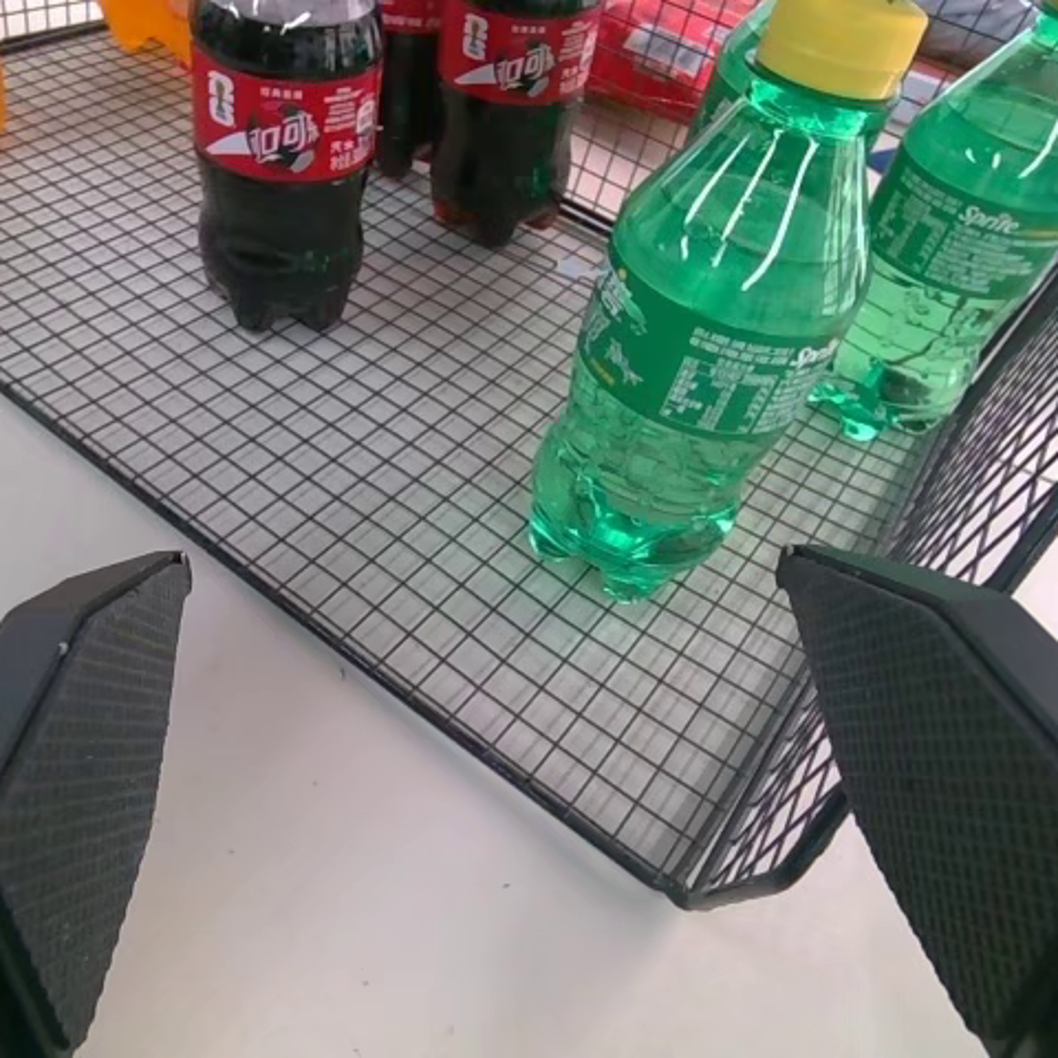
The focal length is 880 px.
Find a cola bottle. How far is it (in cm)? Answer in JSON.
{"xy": [283, 67], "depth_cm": 26.0}
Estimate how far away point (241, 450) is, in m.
0.299
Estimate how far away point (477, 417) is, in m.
0.327
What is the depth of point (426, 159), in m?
0.430
